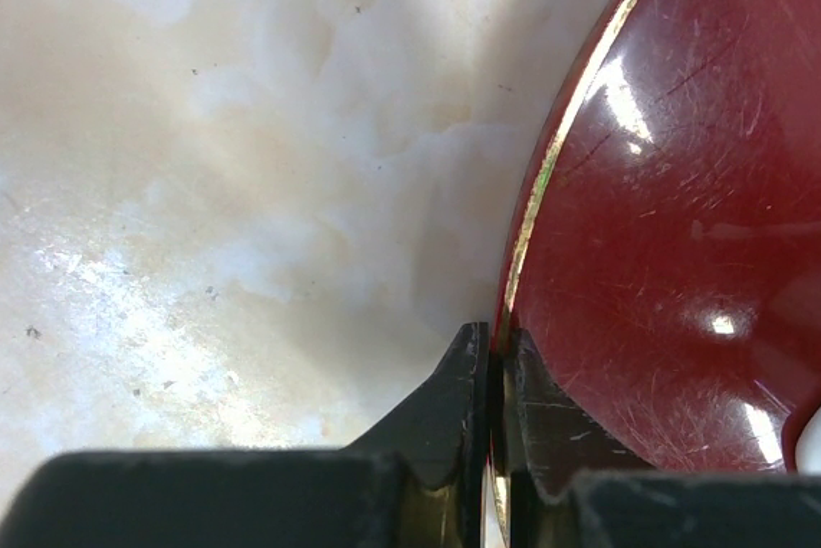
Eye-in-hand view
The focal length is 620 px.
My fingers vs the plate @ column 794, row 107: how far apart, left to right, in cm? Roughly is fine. right by 7 cm
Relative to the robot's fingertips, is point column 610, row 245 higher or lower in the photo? higher
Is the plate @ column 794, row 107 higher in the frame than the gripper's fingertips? yes
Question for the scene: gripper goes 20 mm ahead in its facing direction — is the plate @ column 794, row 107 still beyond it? yes
